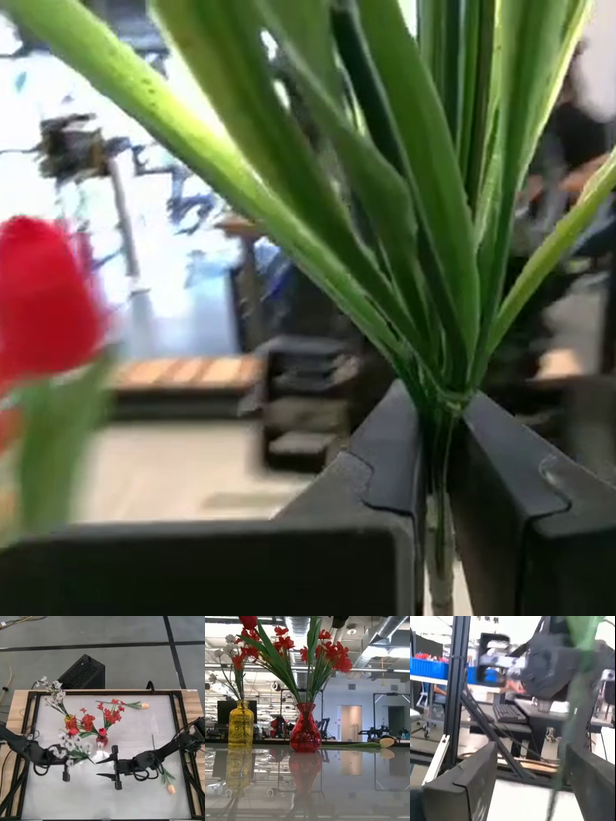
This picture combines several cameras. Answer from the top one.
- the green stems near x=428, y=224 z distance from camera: 81 mm.
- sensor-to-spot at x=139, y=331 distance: 3481 mm.
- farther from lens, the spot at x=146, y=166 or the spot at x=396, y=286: The spot at x=146, y=166.
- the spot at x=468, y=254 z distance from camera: 83 mm.
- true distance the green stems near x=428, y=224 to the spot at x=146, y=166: 4382 mm.
